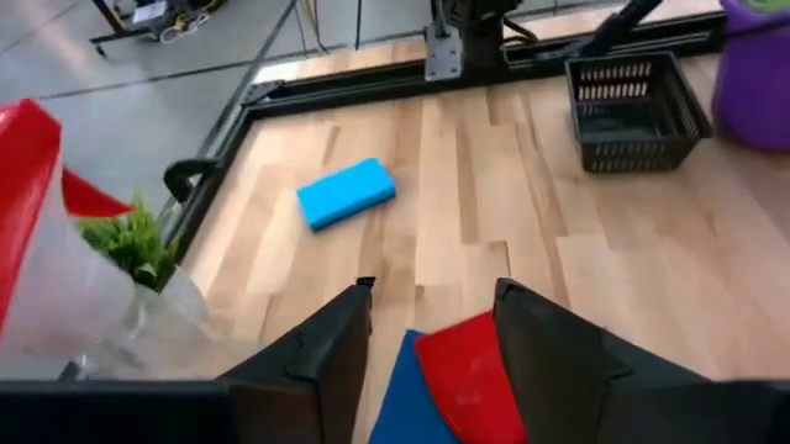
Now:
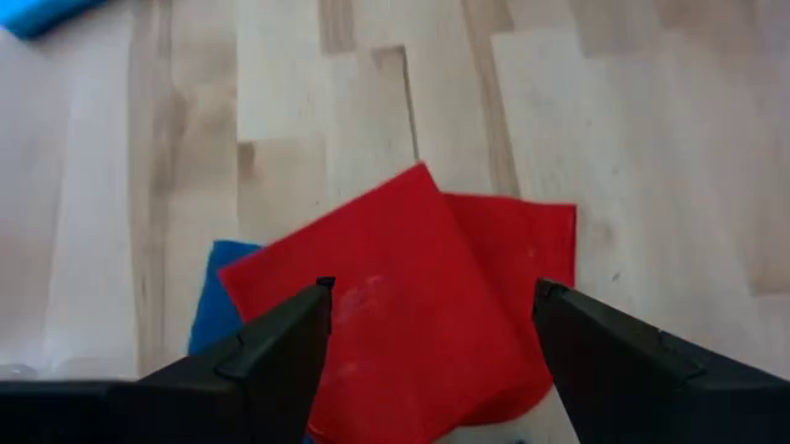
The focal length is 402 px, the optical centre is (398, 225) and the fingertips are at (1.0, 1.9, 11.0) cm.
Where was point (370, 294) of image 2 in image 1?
[489, 362]
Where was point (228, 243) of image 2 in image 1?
[413, 331]
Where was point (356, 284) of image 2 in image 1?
[480, 356]
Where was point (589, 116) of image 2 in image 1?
[614, 281]
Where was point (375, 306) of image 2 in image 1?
[491, 369]
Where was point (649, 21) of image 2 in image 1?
[651, 232]
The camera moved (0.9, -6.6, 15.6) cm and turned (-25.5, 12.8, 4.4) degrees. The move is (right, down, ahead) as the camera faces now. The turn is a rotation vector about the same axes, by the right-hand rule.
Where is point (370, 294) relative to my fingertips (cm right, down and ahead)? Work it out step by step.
Match in image 1: (489, 362)
Lens distortion: small
Without the rotation = (489, 362) rotated by (25.5, -12.8, -4.4) degrees = (397, 173)
Disparity in y = 173 - 294 = -121 px
Pixels from centre = 173 - 225 = -52 px
Depth = (focal length × move down - pixels from centre × move ahead) / disparity = (402 × (-6.6) - (-52) × 15.6) / (-121) = (-2653.2 - (-811.2)) / (-121) = -1842 / (-121) = 15.2 cm
Right of the camera = (x - centre x) × depth / focal length = (370 - 398) × 15.2 / 402 = -1.1 cm
Down from the camera = (y - centre y) × depth / focal length = (294 - 225) × 15.2 / 402 = 2.6 cm
Offset = (right, down, depth) - fingertips = (-1.1, 2.6, 15.2) - (1.0, 1.9, 11.0) = (-2.1, 0.7, 4.2) cm
Is that point where the fingertips would close? no
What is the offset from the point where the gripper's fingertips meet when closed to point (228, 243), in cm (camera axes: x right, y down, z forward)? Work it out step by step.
Match in image 1: (413, 331)
Lens distortion: small
Without the rotation = (413, 331) rotated by (25.5, -12.8, -4.4) degrees = (322, 151)
Disparity in x = 322 - 228 = 94 px
Pixels from centre = 322 - 398 = -76 px
Depth = (focal length × move right - pixels from centre × move ahead) / disparity = (402 × 0.9 - (-76) × 15.6) / 94 = (361.8 - (-1185.6)) / 94 = 1547.4 / 94 = 16.5 cm
Right of the camera = (x - centre x) × depth / focal length = (228 - 398) × 16.5 / 402 = -7.0 cm
Down from the camera = (y - centre y) × depth / focal length = (243 - 225) × 16.5 / 402 = 0.7 cm
Offset = (right, down, depth) - fingertips = (-7.0, 0.7, 16.5) - (1.0, 1.9, 11.0) = (-8.0, -1.2, 5.5) cm
Is that point where the fingertips would close? no
